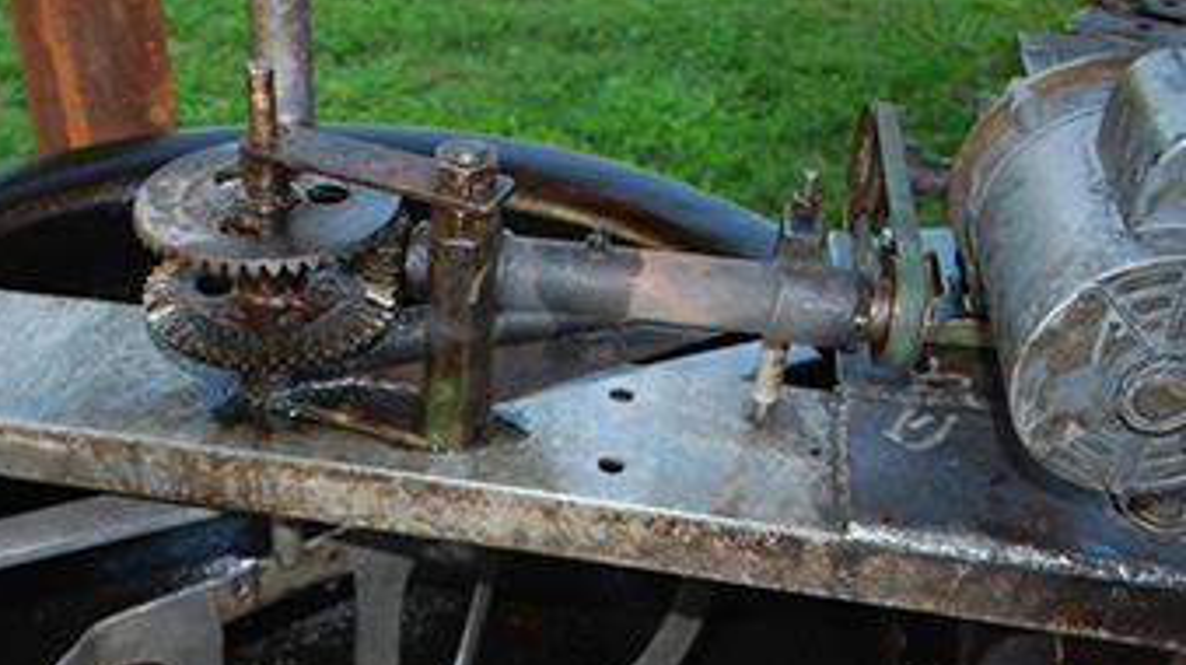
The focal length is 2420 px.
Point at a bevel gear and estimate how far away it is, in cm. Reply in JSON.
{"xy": [267, 264], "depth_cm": 123.9}
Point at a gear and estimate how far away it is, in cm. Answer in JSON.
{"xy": [239, 250], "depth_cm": 124.9}
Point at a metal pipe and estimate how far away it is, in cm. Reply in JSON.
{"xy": [680, 292], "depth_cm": 125.9}
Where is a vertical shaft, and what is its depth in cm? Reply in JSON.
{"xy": [460, 299], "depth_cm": 124.7}
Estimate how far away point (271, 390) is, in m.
1.343
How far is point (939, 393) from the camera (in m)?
1.332
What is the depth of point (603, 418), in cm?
133.4
